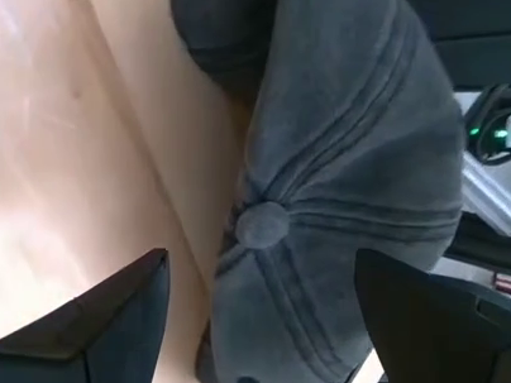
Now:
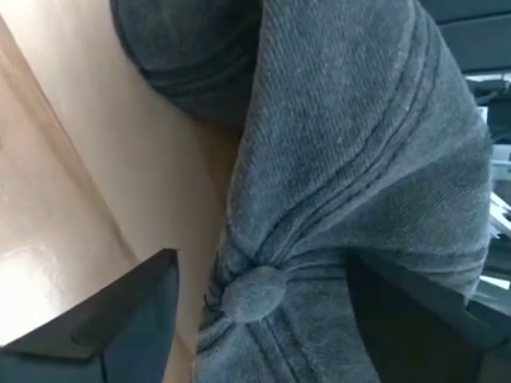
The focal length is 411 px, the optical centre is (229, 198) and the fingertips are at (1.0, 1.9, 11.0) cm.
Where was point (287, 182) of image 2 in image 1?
[292, 131]
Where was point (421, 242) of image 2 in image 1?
[403, 200]
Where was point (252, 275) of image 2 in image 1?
[261, 208]
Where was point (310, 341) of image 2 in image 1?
[309, 279]
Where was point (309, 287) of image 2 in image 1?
[310, 231]
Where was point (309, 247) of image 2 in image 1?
[310, 194]
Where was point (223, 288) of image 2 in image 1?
[237, 217]
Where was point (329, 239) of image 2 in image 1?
[327, 190]
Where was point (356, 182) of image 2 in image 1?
[346, 136]
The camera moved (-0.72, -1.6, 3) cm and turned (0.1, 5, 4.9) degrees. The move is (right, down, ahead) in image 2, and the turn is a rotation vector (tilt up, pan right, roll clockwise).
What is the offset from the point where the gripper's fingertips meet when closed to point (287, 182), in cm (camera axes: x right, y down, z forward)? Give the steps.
Match in image 1: (292, 131)
Lens distortion: small
Without the rotation = (292, 131) rotated by (-0.1, -5, -4.9) degrees = (250, 129)
Parallax in y = 129 - 182 = -53 px
Pixels from centre = 129 - 198 = -69 px
Depth = (focal length * move down - pixels from centre * move ahead) / parallax = (411 * (-1.6) - (-69) * 3) / (-53) = (-657.6 - (-207)) / (-53) = -450.6 / (-53) = 8.5 cm
Right of the camera = (x - centre x) * depth / focal length = (287 - 229) * 8.5 / 411 = 1.2 cm
Down from the camera = (y - centre y) * depth / focal length = (182 - 198) * 8.5 / 411 = -0.3 cm
From the fingertips = (right, down, depth) - fingertips = (1.2, -0.3, 8.5) - (1.0, 1.9, 11.0) = (0.2, -2.2, -2.5) cm
Is that point where the fingertips would close? no
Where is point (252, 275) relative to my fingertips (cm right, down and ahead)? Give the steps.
Match in image 1: (261, 208)
Lens distortion: small
Without the rotation = (261, 208) rotated by (-0.1, -5, -4.9) degrees = (226, 207)
Parallax in y = 207 - 275 = -68 px
Pixels from centre = 207 - 198 = 9 px
Depth = (focal length * move down - pixels from centre * move ahead) / parallax = (411 * (-1.6) - 9 * 3) / (-68) = (-657.6 - 27) / (-68) = -684.6 / (-68) = 10.1 cm
Right of the camera = (x - centre x) * depth / focal length = (252 - 229) * 10.1 / 411 = 0.6 cm
Down from the camera = (y - centre y) * depth / focal length = (275 - 198) * 10.1 / 411 = 1.9 cm
From the fingertips = (right, down, depth) - fingertips = (0.6, 1.9, 10.1) - (1.0, 1.9, 11.0) = (-0.4, 0.0, -0.9) cm
Is that point where the fingertips would close? yes
